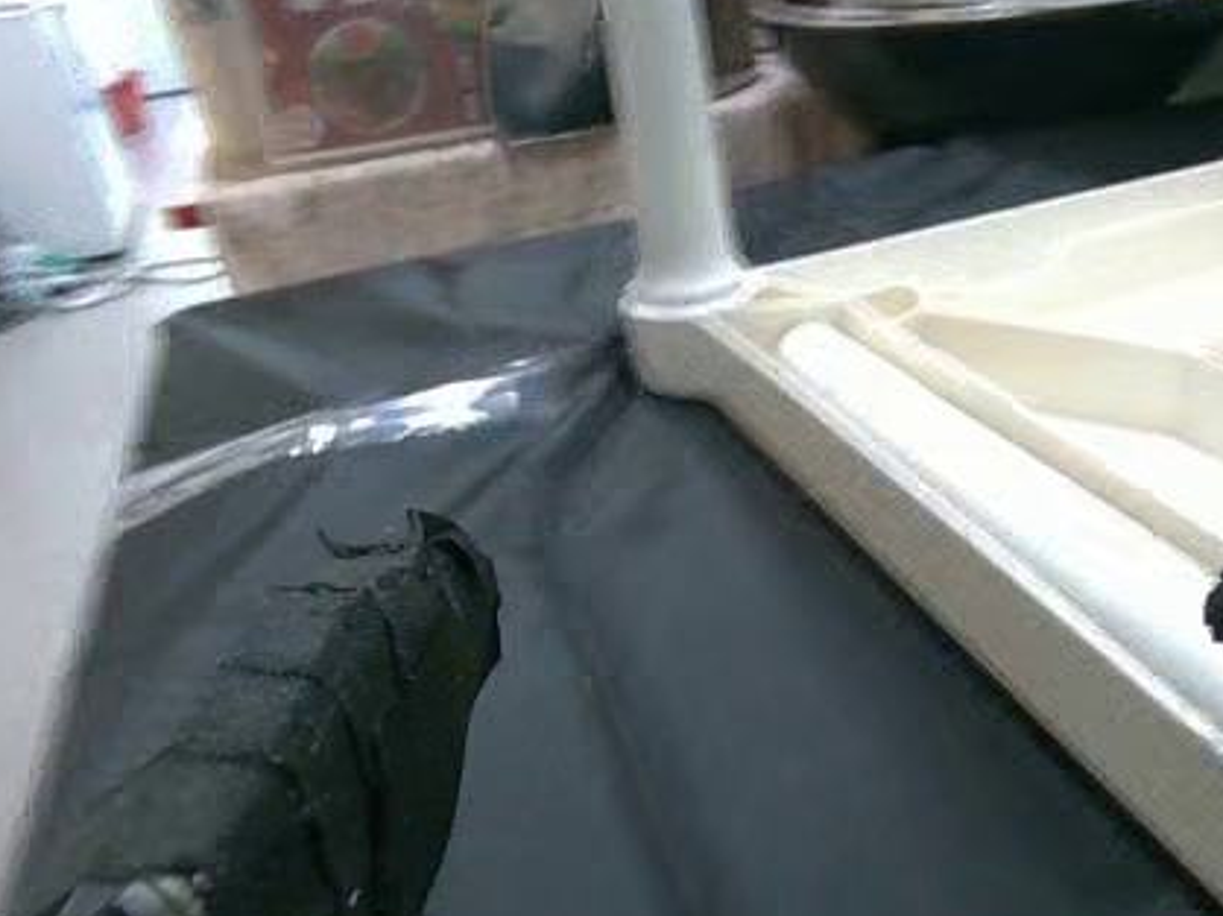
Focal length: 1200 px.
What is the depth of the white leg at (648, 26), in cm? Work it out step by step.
True size ≈ 3.5 cm
Opposite edges: (607, 30), (700, 21)
Size in pixels = √((700 − 607)² + (30 − 21)²) = 93 px
Depth = focal length × true size ÷ size in pixels = 1200 × 3.5 ÷ 93 = 45.2 cm
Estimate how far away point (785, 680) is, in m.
0.305
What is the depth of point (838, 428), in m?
0.360
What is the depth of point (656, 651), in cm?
32.1
